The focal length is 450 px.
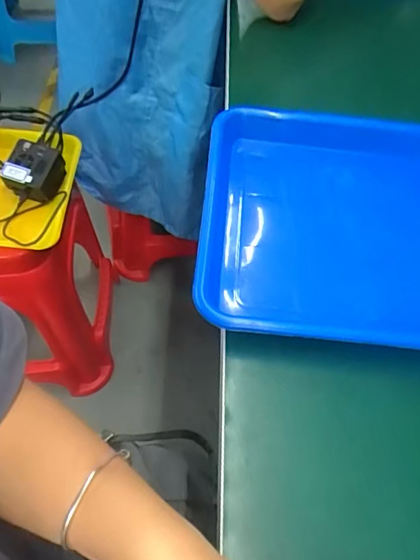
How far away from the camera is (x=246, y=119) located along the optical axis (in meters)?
0.462

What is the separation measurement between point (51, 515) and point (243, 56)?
61.6 centimetres

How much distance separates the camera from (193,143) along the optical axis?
2.743ft

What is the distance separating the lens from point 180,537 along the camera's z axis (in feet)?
0.766

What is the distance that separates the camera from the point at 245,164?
0.497 m

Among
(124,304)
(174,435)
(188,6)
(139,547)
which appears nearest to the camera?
(139,547)

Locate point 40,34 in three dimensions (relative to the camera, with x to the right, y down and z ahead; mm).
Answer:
(-525, -739, 1481)

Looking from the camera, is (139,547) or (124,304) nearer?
(139,547)

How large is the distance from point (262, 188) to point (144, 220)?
63.3 centimetres

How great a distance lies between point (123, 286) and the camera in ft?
3.909

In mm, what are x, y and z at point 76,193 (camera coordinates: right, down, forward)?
(-275, -168, 952)

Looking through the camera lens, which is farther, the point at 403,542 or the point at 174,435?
the point at 174,435

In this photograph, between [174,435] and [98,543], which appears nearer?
[98,543]

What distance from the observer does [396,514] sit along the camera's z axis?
0.285 m

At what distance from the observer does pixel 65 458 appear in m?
0.268

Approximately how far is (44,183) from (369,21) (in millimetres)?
523

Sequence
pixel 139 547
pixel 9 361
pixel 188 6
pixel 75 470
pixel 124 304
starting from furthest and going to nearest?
pixel 124 304
pixel 188 6
pixel 9 361
pixel 75 470
pixel 139 547

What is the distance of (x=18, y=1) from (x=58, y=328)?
1336mm

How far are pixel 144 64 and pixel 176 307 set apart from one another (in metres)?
0.544

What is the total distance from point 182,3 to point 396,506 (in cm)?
72.3

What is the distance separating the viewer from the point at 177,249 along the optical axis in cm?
114.1

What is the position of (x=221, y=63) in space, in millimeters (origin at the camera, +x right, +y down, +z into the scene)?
(16, -312, 711)

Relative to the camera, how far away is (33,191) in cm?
72.5
